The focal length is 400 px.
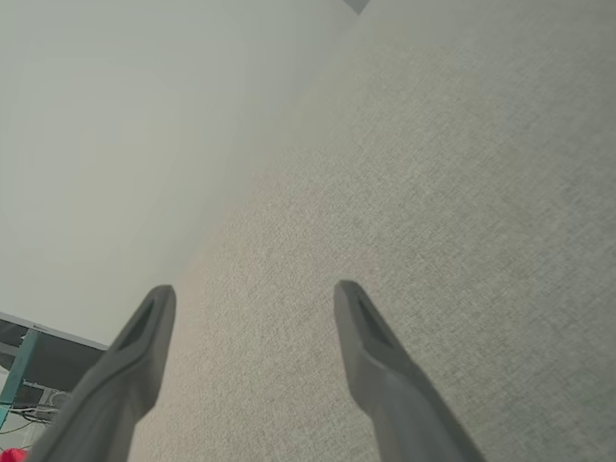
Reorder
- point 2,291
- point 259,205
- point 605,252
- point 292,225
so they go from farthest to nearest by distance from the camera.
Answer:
point 2,291 > point 259,205 > point 292,225 > point 605,252

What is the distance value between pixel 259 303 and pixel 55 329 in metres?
0.824

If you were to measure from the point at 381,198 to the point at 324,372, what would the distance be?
0.101 meters

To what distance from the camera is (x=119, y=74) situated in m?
0.633

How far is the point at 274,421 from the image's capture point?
0.219m

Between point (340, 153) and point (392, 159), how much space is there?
0.186ft

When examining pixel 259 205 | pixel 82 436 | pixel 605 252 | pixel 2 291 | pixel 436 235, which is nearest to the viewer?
pixel 82 436

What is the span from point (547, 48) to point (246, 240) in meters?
0.241

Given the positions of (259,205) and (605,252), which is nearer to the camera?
(605,252)

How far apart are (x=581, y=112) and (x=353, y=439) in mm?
165

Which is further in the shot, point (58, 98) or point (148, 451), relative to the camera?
point (58, 98)

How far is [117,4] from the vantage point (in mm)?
584

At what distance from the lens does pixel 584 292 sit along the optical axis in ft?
0.468

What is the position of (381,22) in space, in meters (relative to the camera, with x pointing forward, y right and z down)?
(0.345, 0.059, -0.169)

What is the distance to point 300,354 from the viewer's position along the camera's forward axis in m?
0.226

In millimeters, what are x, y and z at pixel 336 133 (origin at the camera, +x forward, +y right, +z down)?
(310, 20, -73)

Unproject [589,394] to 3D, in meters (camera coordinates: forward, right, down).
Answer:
(0.130, 0.087, 0.051)

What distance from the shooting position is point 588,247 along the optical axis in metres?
0.147

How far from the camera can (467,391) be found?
0.509 ft

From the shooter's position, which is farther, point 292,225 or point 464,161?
point 292,225

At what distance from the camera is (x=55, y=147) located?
66.1 cm

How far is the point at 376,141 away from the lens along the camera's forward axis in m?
0.262

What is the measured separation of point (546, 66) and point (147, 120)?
0.635 meters
